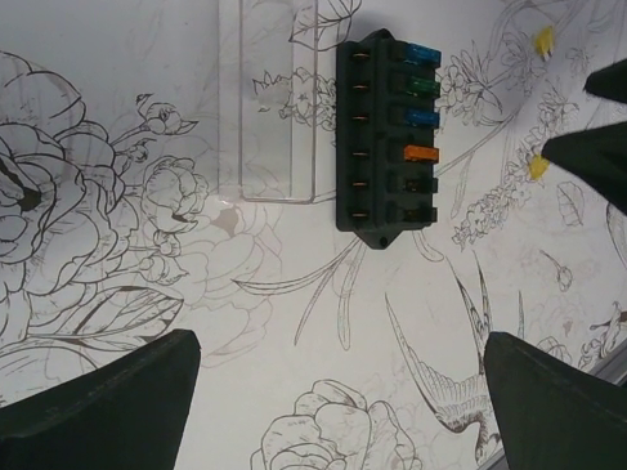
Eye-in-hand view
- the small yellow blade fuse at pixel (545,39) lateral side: Right.
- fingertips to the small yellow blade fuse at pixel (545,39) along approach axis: 10.8 in.
